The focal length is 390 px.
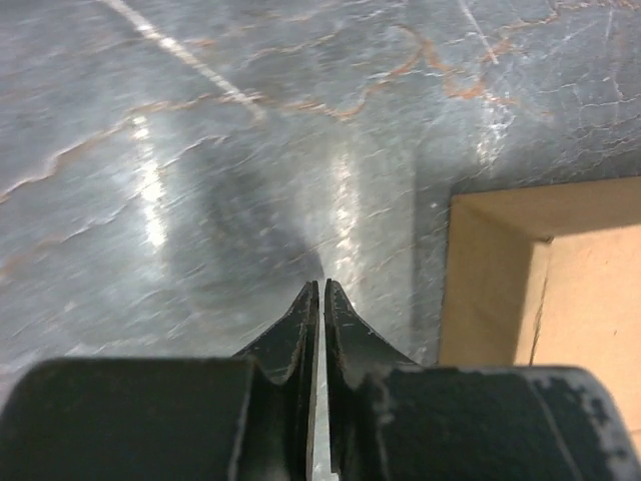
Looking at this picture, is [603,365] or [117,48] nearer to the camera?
[117,48]

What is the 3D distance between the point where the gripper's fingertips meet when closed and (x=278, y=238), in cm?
2.6

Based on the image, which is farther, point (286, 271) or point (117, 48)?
point (286, 271)

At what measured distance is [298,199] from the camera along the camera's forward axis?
5.73 inches

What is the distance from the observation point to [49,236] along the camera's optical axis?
130 millimetres

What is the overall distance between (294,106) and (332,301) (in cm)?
6.7

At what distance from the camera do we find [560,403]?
0.107 ft

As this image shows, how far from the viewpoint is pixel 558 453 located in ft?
0.10

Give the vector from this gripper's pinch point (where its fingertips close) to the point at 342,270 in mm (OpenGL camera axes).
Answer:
(9, 8, -11)

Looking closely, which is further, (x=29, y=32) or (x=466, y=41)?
(x=466, y=41)

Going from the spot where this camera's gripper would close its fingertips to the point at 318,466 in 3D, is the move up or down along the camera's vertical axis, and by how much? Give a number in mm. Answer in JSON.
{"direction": "down", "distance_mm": 38}

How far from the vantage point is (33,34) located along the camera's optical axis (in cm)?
11.1

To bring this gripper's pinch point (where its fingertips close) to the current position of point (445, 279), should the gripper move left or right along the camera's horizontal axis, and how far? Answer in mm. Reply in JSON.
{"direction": "right", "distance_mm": 55}

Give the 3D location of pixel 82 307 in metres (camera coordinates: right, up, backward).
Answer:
(-0.088, -0.024, -0.141)

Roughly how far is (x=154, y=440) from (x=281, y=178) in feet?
0.38

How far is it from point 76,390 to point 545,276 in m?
0.12

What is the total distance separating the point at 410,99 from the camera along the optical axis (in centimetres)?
14.2

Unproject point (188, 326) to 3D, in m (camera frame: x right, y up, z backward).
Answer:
(-0.054, -0.033, -0.153)

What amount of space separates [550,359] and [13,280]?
0.18 metres

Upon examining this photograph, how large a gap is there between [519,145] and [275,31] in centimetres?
10.5

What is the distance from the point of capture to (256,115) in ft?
0.43

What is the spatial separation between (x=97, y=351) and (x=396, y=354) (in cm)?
12.2

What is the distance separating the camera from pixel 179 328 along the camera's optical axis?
0.15 meters

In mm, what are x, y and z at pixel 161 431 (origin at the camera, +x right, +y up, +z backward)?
(-13, -15, -31)

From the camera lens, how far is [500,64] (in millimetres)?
146
